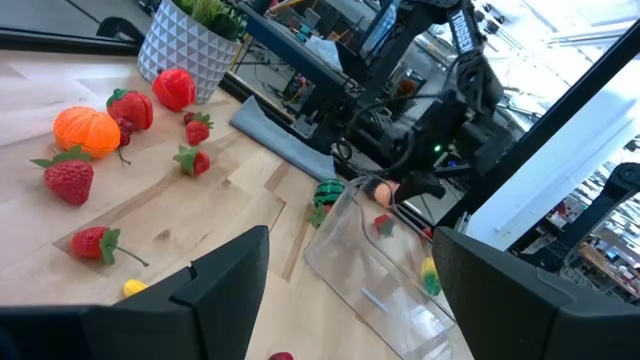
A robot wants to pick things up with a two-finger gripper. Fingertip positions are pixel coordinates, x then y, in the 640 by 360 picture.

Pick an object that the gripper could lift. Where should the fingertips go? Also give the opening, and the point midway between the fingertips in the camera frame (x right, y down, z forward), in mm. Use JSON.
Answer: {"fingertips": [[34, 124], [131, 150]], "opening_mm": 67, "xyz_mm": [-198, -38, 269]}

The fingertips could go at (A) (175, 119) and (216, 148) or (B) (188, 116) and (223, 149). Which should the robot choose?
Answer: A

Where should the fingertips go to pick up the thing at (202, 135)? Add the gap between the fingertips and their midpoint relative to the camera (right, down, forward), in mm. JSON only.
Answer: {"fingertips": [[175, 117], [216, 150]], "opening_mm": 63, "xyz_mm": [-147, -57, 373]}

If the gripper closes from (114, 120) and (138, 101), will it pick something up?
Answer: Yes

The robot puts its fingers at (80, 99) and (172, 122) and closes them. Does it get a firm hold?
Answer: Yes

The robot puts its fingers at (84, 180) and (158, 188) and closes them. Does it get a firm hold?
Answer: No

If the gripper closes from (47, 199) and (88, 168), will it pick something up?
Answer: Yes

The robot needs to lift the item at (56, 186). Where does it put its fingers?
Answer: [[48, 165], [93, 203]]

